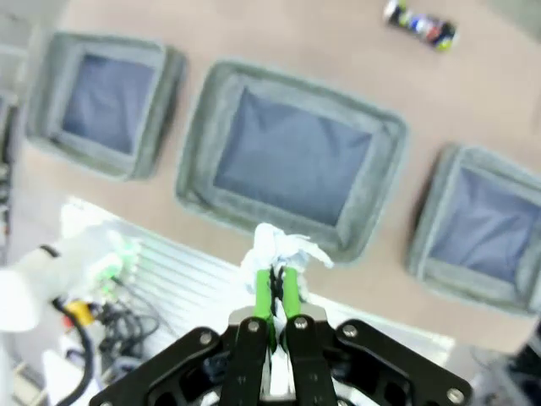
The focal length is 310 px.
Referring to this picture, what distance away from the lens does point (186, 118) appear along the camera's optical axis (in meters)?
0.480

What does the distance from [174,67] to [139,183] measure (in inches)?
8.30

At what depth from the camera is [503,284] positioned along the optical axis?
443 mm

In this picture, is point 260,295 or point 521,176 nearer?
point 260,295

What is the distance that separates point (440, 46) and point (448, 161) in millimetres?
180

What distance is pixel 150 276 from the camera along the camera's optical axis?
0.709 m

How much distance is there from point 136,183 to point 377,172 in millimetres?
400

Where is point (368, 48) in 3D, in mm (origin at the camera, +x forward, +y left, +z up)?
(419, -156, 249)

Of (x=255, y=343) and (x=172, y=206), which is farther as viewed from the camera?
(x=172, y=206)

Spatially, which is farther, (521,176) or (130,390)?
(521,176)

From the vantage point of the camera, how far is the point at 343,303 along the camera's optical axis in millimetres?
504

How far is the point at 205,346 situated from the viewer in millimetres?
95

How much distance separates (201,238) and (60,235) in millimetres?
1587

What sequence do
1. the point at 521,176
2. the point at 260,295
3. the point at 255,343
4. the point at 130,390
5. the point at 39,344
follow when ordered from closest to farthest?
1. the point at 130,390
2. the point at 255,343
3. the point at 260,295
4. the point at 521,176
5. the point at 39,344

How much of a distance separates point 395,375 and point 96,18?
2.282ft

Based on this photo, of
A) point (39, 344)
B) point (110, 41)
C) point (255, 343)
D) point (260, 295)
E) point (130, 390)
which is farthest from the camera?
point (39, 344)

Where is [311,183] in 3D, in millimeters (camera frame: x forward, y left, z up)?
(467, -66, 39)

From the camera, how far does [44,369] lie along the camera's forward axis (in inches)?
74.06

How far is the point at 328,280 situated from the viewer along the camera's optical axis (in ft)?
1.637

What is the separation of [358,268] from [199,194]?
282 millimetres

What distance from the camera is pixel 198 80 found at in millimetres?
466

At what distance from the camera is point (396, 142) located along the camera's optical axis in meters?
0.395

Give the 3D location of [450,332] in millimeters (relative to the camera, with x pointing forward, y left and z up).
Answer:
(486, -347, -233)
